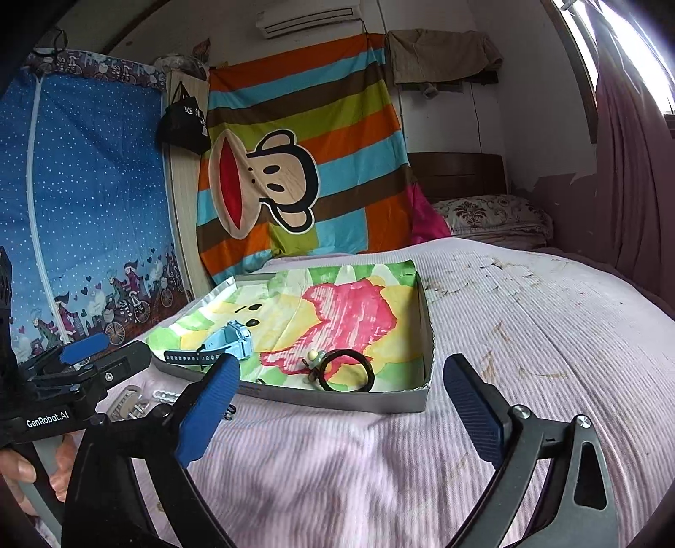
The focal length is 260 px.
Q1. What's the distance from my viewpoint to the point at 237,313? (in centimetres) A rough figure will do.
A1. That's 40 centimetres.

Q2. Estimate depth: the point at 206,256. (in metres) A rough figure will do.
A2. The depth is 1.35 metres.

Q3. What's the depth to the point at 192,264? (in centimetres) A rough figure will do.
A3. About 130 centimetres from the camera.

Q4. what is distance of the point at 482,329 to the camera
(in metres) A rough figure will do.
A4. About 0.26 metres.

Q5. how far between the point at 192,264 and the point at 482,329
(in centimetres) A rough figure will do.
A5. Approximately 145 centimetres.

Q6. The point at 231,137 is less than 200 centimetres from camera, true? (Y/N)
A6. Y

